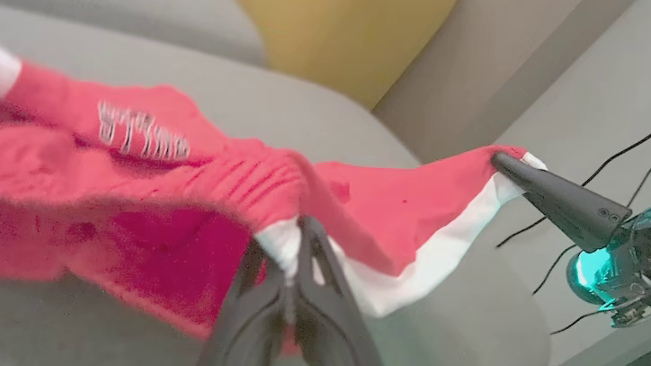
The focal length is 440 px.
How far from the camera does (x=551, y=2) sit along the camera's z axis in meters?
0.816

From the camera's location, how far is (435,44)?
3.120 feet

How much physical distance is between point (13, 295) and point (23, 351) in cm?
2.9

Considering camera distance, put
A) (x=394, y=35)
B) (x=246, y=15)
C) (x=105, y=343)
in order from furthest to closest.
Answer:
(x=394, y=35)
(x=246, y=15)
(x=105, y=343)

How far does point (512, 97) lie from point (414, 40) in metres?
0.233

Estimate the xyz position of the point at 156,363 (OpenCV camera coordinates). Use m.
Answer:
(-0.088, 0.094, 0.218)

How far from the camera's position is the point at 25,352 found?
0.183m

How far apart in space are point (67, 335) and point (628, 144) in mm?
984

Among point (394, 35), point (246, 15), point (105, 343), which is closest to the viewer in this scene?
point (105, 343)

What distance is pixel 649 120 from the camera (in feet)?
2.797

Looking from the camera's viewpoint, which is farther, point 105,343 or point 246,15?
point 246,15

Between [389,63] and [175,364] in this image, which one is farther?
[389,63]

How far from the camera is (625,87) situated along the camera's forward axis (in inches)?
34.67

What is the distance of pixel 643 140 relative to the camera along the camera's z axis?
857mm

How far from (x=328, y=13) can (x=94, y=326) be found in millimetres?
625

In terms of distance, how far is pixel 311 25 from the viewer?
72.0cm

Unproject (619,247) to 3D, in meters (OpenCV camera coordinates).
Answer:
(0.184, 0.041, 0.287)

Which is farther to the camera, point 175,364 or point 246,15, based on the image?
point 246,15

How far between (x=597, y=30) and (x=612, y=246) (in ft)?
2.504

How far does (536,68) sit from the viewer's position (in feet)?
2.904

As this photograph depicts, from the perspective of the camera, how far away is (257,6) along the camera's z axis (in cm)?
75.0

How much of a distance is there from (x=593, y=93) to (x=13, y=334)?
1.026 m

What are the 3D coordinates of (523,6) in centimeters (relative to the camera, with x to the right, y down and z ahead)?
(36.7, -32.8, 85.1)
